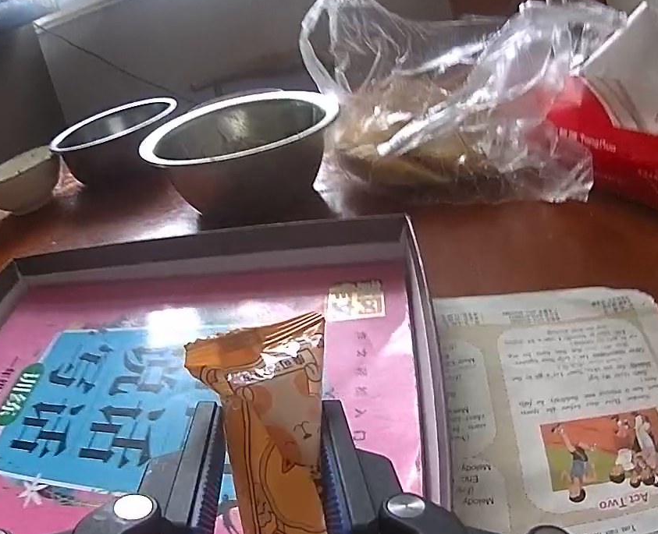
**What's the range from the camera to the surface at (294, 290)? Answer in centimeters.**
28.5 cm.

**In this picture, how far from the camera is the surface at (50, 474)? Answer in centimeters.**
I'd say 18.7 cm.

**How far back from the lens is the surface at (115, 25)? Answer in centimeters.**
113.9 cm, roughly.

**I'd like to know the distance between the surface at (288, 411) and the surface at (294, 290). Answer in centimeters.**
Approximately 18.7 cm.

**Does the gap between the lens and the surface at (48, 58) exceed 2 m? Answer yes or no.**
no

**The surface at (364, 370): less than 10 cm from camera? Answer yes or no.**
no

